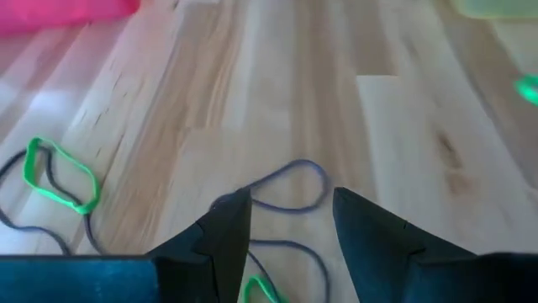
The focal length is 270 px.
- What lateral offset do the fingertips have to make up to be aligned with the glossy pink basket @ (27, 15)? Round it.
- left: 0.25 meters
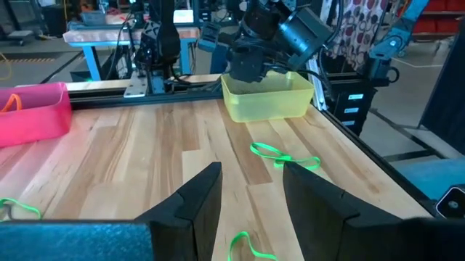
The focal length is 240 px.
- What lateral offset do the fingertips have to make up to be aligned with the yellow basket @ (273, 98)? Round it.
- right: 0.07 meters
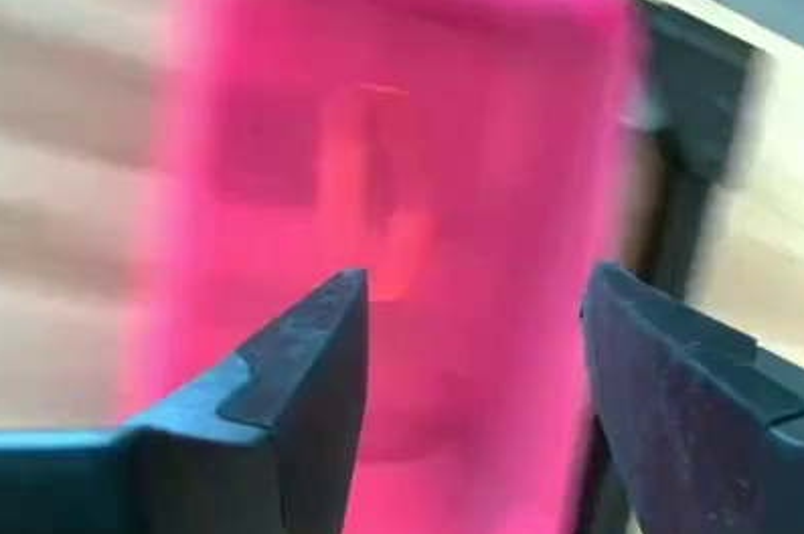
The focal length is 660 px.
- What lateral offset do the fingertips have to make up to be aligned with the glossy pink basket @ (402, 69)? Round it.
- left: 0.02 meters
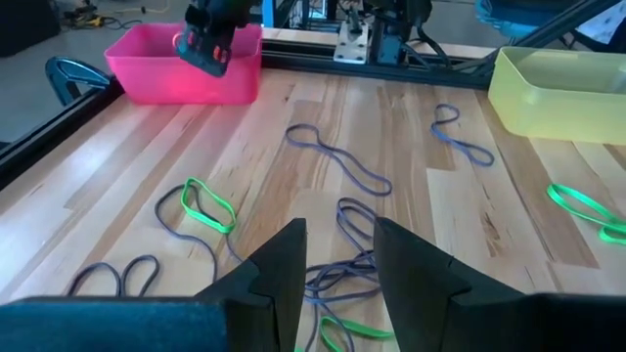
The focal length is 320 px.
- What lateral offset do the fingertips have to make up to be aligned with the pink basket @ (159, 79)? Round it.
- left: 0.20 meters
